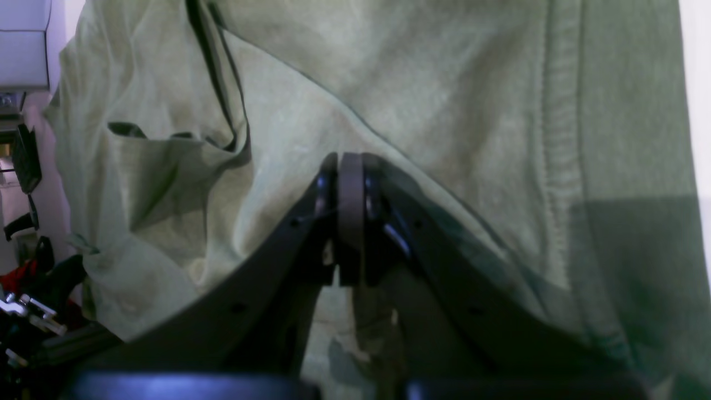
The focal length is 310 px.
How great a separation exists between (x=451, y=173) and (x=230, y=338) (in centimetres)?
8.4

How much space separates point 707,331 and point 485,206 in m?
0.059

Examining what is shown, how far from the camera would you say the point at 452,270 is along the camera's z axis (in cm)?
6.8

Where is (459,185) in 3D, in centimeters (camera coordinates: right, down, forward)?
(3.5, -0.5, 10.4)

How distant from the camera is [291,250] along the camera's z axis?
7.3 centimetres

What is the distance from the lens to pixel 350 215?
93 mm

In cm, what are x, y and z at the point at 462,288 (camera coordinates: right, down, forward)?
(2.2, 1.8, 6.3)

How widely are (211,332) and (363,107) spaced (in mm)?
98

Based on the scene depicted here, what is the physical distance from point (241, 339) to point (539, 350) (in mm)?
49

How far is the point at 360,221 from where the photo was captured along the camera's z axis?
9.3 centimetres

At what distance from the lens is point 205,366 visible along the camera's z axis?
4.6cm

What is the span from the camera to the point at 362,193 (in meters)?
0.095

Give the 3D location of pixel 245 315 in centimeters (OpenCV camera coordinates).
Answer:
(-2.0, 2.1, 5.6)

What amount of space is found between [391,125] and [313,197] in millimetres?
45

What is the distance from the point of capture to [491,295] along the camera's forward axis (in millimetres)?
61

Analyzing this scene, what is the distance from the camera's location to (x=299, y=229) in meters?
0.081

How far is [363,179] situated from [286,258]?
0.039m

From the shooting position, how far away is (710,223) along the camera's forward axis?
0.217 feet
